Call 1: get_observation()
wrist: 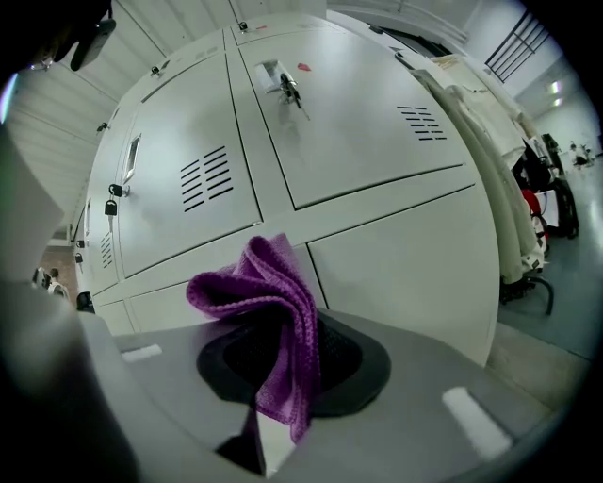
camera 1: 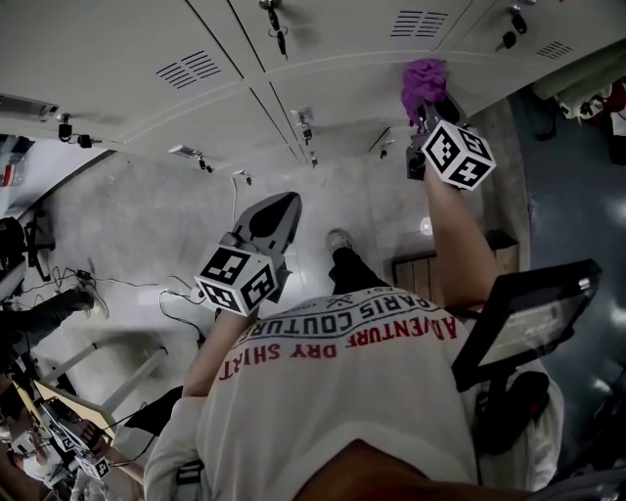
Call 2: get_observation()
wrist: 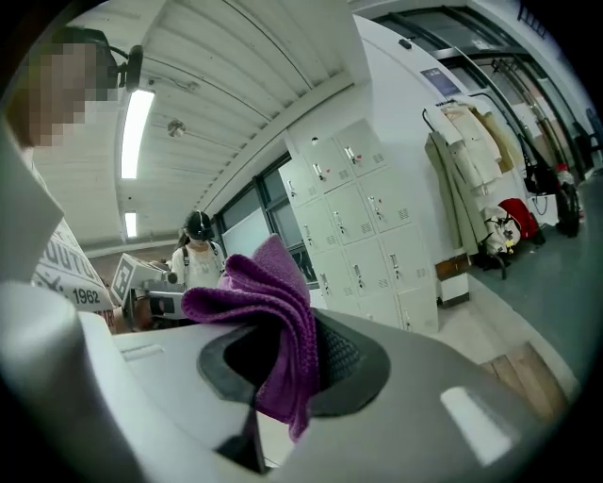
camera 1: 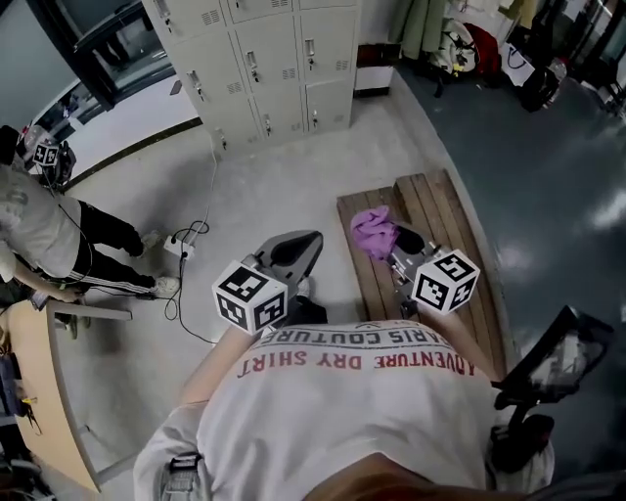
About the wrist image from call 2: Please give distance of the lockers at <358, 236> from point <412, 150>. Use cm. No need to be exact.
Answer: It's about 110 centimeters.
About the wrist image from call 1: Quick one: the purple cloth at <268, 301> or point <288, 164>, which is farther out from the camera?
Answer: Point <288, 164>.
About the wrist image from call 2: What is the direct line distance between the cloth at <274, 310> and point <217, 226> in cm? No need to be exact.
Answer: Straight line: 390 centimeters.
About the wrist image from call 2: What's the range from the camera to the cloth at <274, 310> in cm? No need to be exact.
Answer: 7 centimeters or so.
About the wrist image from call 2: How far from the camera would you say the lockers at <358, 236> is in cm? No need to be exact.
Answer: Maybe 106 centimeters.
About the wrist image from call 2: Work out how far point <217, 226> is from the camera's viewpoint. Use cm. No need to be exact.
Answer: Depth: 334 centimeters.
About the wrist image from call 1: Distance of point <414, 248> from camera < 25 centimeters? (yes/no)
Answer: Yes
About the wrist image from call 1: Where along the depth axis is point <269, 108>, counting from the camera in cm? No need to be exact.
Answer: Depth: 13 centimeters.
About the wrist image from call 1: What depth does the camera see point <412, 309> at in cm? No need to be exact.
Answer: About 12 centimeters.
